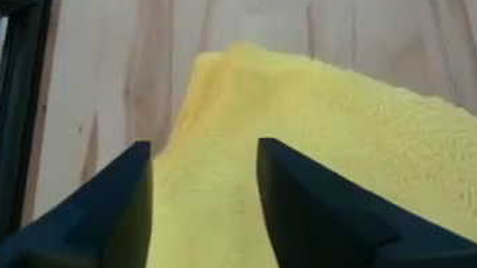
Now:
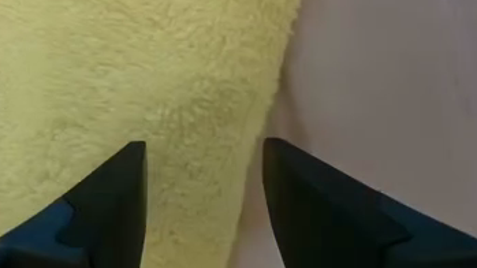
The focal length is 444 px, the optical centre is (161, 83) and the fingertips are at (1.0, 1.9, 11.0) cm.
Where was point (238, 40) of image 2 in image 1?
out of view
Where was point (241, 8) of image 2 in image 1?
out of view
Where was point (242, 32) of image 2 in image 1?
out of view
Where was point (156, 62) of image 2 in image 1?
[433, 204]
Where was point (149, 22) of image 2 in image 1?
[426, 173]
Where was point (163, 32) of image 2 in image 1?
[439, 183]
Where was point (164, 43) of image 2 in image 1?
[440, 191]
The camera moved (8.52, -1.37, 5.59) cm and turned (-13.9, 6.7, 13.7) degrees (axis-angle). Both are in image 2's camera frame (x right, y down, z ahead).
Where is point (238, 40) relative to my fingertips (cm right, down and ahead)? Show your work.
In image 1: out of view, so can't triangulate
Depth by eye ≈ 12.6 cm
Right of the camera = (x − centre x) × depth ÷ focal length = (238 − 161) × 12.6 ÷ 444 = 2.2 cm
Down from the camera = (y − centre y) × depth ÷ focal length = (40 − 83) × 12.6 ÷ 444 = -1.2 cm
From the fingertips = (right, down, depth) − fingertips = (2.2, -1.2, 12.6) − (1.0, 1.9, 11.0) = (1.2, -3.1, 1.6) cm
Would closing now pinch that exact spot? no
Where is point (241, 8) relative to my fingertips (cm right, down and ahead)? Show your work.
In image 1: out of view, so can't triangulate
Depth by eye ≈ 12.6 cm
Right of the camera = (x − centre x) × depth ÷ focal length = (241 − 161) × 12.6 ÷ 444 = 2.3 cm
Down from the camera = (y − centre y) × depth ÷ focal length = (8 − 83) × 12.6 ÷ 444 = -2.1 cm
From the fingertips = (right, down, depth) − fingertips = (2.3, -2.1, 12.6) − (1.0, 1.9, 11.0) = (1.3, -4.0, 1.6) cm
Would closing now pinch that exact spot? no
